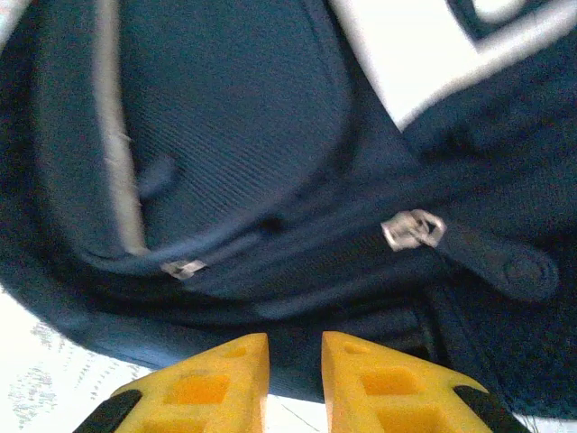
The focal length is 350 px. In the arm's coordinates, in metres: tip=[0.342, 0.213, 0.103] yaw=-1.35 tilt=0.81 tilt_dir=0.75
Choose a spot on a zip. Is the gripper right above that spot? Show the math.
Zip: at (521, 271)
Where the gripper would land: (323, 342)
Offset right in the image ≈ 0.056 m
Offset up in the image ≈ 0.019 m
Image right, in the arm's axes = (cos(yaw), sin(yaw)) = (cos(-1.35), sin(-1.35)) = (0.219, -0.976)
Image up, in the arm's axes = (-sin(yaw), cos(yaw)) = (0.976, 0.219)
Move = offset right × image right + offset up × image up = 0.056 × (0.219, -0.976) + 0.019 × (0.976, 0.219) = (0.031, -0.050) m
Goal = tip + move = (0.342, 0.213) + (0.031, -0.050) = (0.373, 0.163) m
Length of the move = √(0.031² + (-0.050)²) = 0.059 m
Lined up (within 0.02 m)? 0.059 ≥ 0.02, so no
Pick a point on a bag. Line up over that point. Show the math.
Bag: at (213, 184)
Where the gripper would land: (323, 342)
Offset right in the image ≈ -0.042 m
Offset up in the image ≈ 0.059 m
Image right, in the arm's axes = (cos(yaw), sin(yaw)) = (cos(-1.35), sin(-1.35)) = (0.219, -0.976)
Image up, in the arm's axes = (-sin(yaw), cos(yaw)) = (0.976, 0.219)
Move = offset right × image right + offset up × image up = -0.042 × (0.219, -0.976) + 0.059 × (0.976, 0.219) = (0.048, 0.054) m
Goal = tip + move = (0.342, 0.213) + (0.048, 0.054) = (0.390, 0.267) m
Length of the move = √(0.048² + 0.054²) = 0.072 m
Already lined up (within 0.02 m)? 0.072 ≥ 0.02, so no
